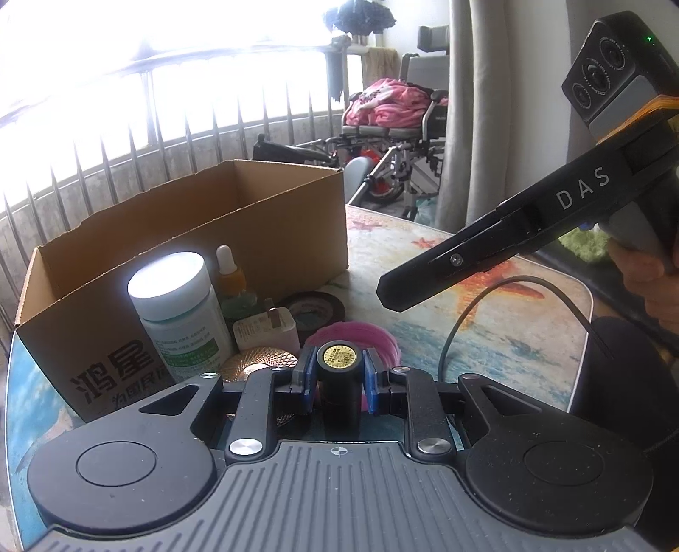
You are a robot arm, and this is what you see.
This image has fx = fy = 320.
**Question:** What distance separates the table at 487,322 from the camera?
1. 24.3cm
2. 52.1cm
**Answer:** 1

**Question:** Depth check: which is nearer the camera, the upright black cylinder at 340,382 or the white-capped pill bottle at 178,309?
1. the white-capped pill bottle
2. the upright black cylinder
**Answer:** 2

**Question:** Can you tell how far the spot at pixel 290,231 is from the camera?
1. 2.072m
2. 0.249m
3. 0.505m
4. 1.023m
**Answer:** 2

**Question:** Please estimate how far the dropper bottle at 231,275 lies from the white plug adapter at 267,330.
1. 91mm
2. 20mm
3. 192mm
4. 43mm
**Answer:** 4

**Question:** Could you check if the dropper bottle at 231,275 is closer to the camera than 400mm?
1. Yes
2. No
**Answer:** 1

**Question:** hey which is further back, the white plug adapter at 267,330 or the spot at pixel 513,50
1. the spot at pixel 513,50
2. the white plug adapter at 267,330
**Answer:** 1

